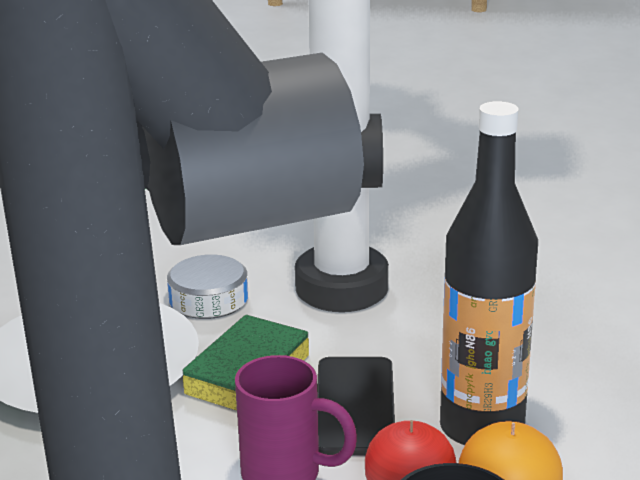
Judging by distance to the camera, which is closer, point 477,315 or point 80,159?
point 80,159

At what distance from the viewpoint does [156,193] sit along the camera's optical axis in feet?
2.373

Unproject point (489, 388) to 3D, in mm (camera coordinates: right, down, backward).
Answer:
(143, 126, -1021)

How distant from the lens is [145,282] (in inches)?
25.92

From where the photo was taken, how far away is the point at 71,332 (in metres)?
0.643

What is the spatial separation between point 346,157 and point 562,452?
0.467 metres

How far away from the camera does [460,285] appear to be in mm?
989

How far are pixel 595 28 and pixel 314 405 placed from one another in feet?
4.338

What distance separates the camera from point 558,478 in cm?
93.5

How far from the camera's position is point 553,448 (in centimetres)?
94.5

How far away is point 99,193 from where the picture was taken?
0.622 meters

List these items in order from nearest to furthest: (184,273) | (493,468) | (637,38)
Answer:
(493,468) → (184,273) → (637,38)

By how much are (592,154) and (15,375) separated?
0.838 meters

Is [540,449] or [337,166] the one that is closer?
[337,166]

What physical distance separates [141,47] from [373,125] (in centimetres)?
59.3

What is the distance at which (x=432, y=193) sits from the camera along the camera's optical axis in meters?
1.514

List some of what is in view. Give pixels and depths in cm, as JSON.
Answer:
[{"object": "sponge", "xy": [237, 350], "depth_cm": 114.5}, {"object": "can", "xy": [207, 286], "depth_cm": 124.2}]

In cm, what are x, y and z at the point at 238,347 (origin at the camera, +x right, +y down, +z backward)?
(-7.8, 10.2, -115.0)
